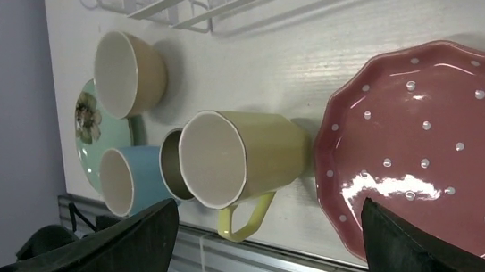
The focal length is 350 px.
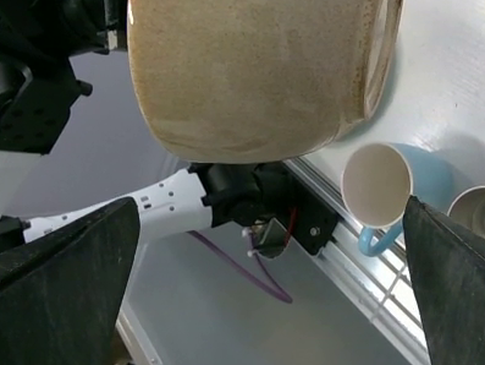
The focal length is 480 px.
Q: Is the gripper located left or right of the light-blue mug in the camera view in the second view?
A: left
